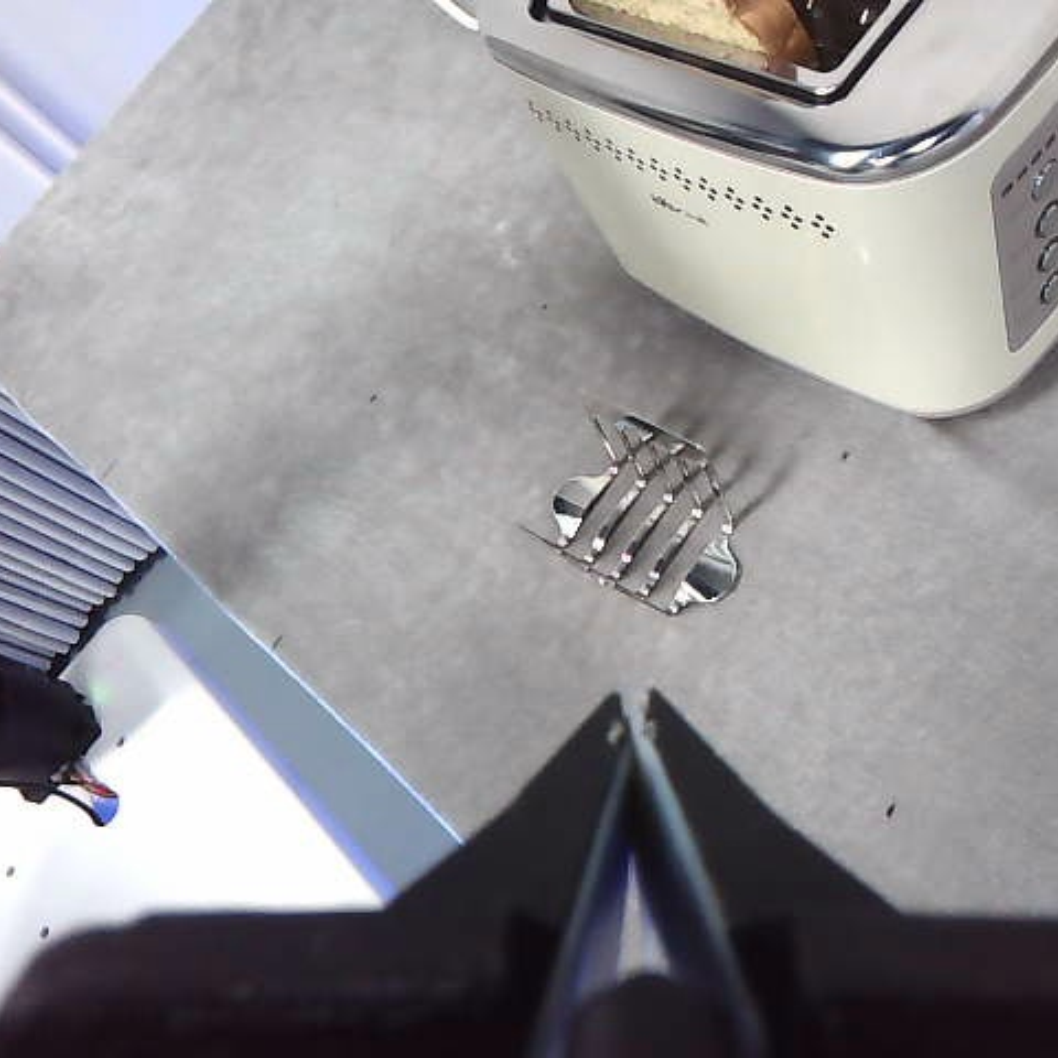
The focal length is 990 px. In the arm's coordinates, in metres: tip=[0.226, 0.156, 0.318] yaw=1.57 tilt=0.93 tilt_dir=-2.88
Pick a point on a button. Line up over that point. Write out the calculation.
Button: pixel (1050, 214)
Where the gripper would land: (894, 985)
Error right in the image ≈ 0.097 m
Error up in the image ≈ 0.243 m
Image right, in the arm's axes = (cos(yaw), sin(yaw)) = (cos(1.57), sin(1.57)) = (0.001, 1.000)
Image up, in the arm's axes = (-sin(yaw), cos(yaw)) = (-1.000, 0.001)
Move = error right × image right + error up × image up = 0.097 × (0.001, 1.000) + 0.243 × (-1.000, 0.001) = (-0.243, 0.097) m
New position = tip + move = (0.226, 0.156) + (-0.243, 0.097) = (-0.017, 0.253) m
Length of the move = √((-0.243)² + 0.097²) = 0.262 m
Lined up before the move (within 0.02 m)? 0.262 ≥ 0.02, so no
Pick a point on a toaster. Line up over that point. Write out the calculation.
Toaster: pixel (893, 208)
Where the gripper would land: (894, 985)
Error right in the image ≈ 0.043 m
Error up in the image ≈ 0.215 m
Image right, in the arm's axes = (cos(yaw), sin(yaw)) = (cos(1.57), sin(1.57)) = (0.001, 1.000)
Image up, in the arm's axes = (-sin(yaw), cos(yaw)) = (-1.000, 0.001)
Move = error right × image right + error up × image up = 0.043 × (0.001, 1.000) + 0.215 × (-1.000, 0.001) = (-0.215, 0.043) m
New position = tip + move = (0.226, 0.156) + (-0.215, 0.043) = (0.011, 0.199) m
Length of the move = √((-0.215)² + 0.043²) = 0.219 m
Lined up before the move (within 0.02 m)? 0.219 ≥ 0.02, so no
